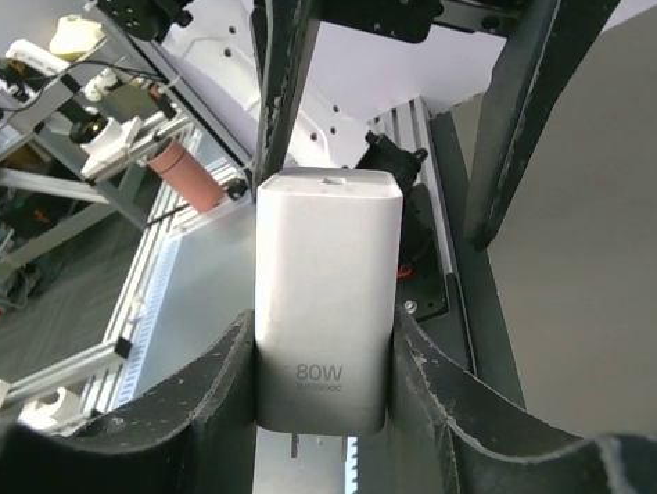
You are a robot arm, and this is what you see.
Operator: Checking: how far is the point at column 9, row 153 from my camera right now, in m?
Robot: 2.759 meters
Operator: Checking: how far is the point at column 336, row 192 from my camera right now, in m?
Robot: 0.113 meters
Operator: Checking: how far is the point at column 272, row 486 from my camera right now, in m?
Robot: 0.520 meters
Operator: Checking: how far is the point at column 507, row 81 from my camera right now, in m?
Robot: 0.154 meters
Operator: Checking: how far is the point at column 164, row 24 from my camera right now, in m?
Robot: 0.433 meters
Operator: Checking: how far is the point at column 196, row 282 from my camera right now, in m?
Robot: 0.837 meters
